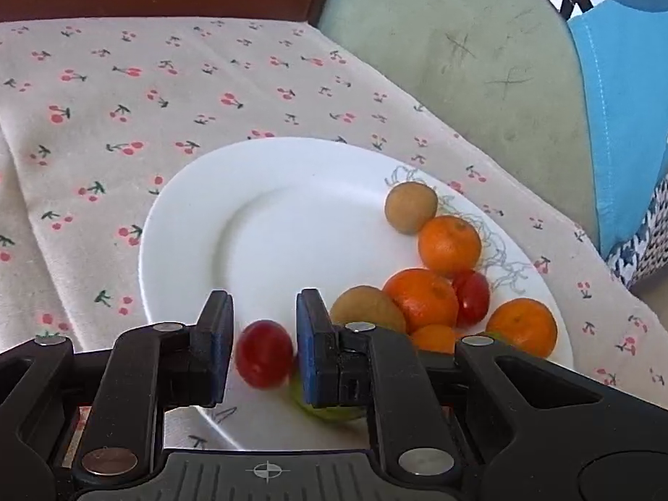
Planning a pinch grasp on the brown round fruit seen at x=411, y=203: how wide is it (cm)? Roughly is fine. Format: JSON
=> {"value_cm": 3}
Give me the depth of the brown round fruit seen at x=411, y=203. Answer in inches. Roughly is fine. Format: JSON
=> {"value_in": 10}
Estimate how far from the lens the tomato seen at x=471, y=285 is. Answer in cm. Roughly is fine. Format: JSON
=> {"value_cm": 23}
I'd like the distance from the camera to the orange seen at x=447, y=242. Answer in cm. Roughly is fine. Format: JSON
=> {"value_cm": 24}
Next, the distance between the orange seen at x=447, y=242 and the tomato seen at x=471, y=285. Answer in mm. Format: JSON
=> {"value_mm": 24}
